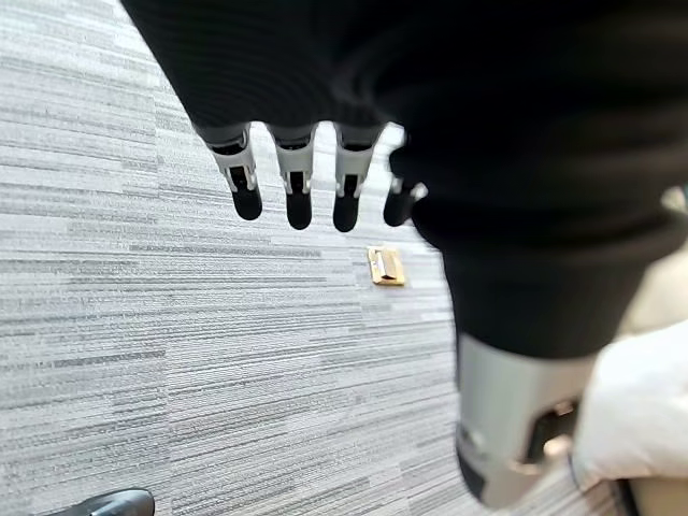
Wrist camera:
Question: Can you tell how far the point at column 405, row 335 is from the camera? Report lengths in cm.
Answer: Somewhere near 84.4 cm.

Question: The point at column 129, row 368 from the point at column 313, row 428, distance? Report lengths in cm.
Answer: Close to 33.4 cm.

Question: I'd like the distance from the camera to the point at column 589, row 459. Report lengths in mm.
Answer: Close to 1028 mm.

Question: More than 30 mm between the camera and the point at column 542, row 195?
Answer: yes

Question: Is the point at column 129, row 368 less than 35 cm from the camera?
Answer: no

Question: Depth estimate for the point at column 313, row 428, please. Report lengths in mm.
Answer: Its depth is about 649 mm.

